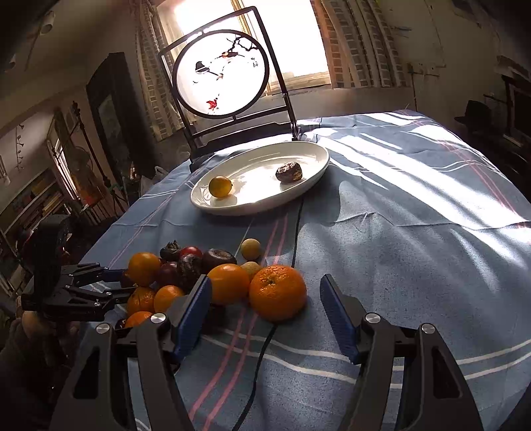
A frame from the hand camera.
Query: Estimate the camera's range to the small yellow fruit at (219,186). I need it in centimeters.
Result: It's roughly 34.7 centimeters from the lens.
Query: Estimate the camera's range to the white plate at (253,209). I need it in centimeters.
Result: It's roughly 26.4 centimeters from the lens.
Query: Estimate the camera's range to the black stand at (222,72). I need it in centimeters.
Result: It's roughly 47.2 centimeters from the lens.
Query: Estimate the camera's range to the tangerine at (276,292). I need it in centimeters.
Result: It's roughly 14.0 centimeters from the lens.
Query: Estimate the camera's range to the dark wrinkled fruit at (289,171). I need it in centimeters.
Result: It's roughly 31.6 centimeters from the lens.
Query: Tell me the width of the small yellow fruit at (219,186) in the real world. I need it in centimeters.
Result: About 4.2 centimeters across.
